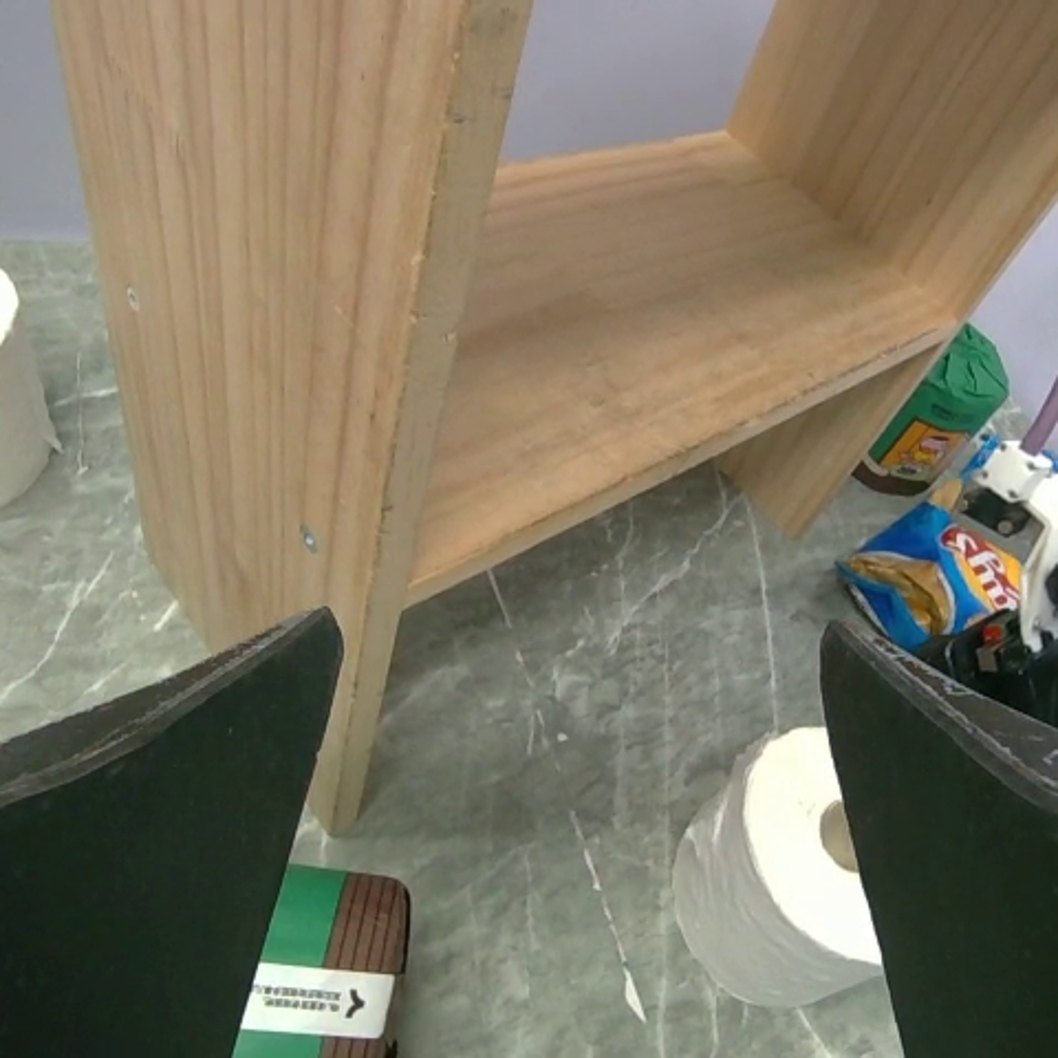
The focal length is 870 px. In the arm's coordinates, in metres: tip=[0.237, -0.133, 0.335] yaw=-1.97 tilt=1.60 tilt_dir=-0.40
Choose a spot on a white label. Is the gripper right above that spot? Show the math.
White label: at (311, 1001)
Spot straight below the gripper: (404, 964)
Offset right in the picture ~ -0.029 m
Offset up in the picture ~ -0.016 m
Picture right, in the arm's axes = (cos(yaw), sin(yaw)) = (cos(-1.97), sin(-1.97)) = (-0.389, -0.921)
Picture up, in the arm's axes = (-sin(yaw), cos(yaw)) = (0.921, -0.389)
Move = offset right * picture right + offset up * picture up = -0.029 * (-0.389, -0.921) + (-0.016) * (0.921, -0.389) = (-0.003, 0.033) m
Goal = tip + move = (0.237, -0.133) + (-0.003, 0.033) = (0.234, -0.100) m
Length of the move = sqrt((-0.003)**2 + 0.033**2) = 0.033 m
Lined up (within 0.02 m)? 0.033 >= 0.02, so no
